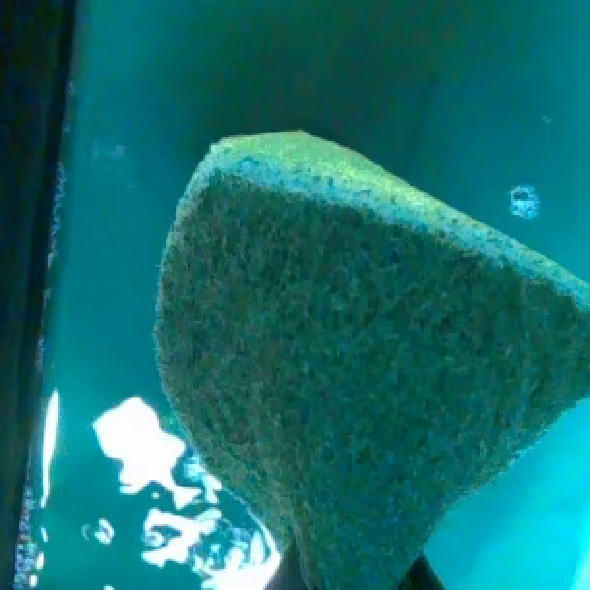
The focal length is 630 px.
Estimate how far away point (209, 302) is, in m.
0.082
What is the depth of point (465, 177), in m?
0.155
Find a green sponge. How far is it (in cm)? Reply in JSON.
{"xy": [380, 345], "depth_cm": 7.4}
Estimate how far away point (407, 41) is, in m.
0.145
